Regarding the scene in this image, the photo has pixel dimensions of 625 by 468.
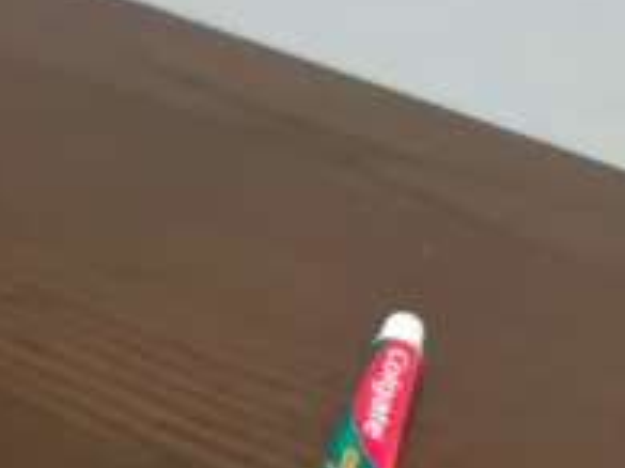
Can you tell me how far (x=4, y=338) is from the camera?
39.9cm

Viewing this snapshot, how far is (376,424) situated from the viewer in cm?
34.8

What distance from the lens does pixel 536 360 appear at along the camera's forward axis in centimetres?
42.6

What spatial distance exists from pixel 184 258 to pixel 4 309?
7.6 cm

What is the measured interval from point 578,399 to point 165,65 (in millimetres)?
335

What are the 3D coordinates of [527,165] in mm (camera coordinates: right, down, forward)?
(123, -40, 592)

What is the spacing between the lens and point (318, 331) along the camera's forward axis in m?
0.425

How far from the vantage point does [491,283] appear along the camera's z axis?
474 mm

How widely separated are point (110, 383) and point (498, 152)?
0.295 metres

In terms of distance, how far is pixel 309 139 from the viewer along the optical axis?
1.897ft

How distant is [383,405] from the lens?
356mm

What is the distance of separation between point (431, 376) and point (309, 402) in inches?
2.04

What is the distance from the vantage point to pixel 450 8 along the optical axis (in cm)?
61.8

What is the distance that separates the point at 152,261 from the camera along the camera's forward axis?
17.92 inches

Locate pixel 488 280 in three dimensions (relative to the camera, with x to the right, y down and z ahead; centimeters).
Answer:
(8.2, 2.1, 47.7)

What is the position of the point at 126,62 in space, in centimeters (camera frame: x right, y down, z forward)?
(-9.8, -9.5, 63.0)

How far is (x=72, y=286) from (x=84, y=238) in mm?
36
